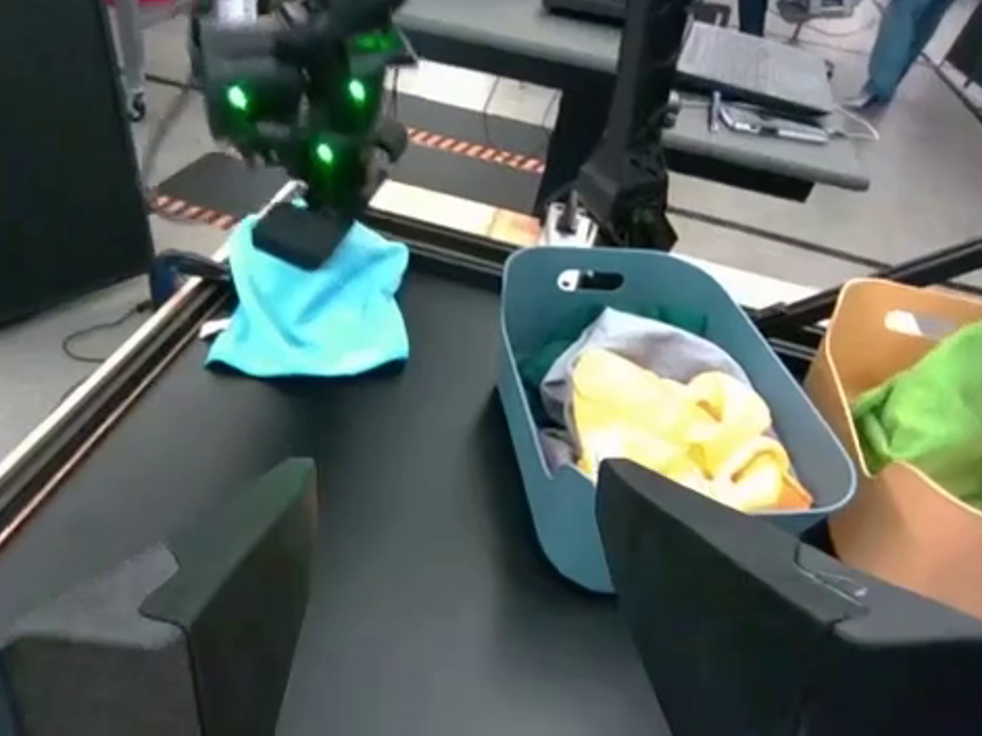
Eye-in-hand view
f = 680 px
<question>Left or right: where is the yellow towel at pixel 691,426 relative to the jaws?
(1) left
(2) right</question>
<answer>(2) right</answer>
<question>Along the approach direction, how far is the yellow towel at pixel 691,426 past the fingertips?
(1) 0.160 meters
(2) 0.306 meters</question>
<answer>(2) 0.306 meters</answer>
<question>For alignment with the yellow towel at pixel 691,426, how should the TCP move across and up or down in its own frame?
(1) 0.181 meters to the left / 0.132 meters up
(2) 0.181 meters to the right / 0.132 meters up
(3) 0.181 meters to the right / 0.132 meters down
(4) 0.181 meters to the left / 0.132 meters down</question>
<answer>(3) 0.181 meters to the right / 0.132 meters down</answer>
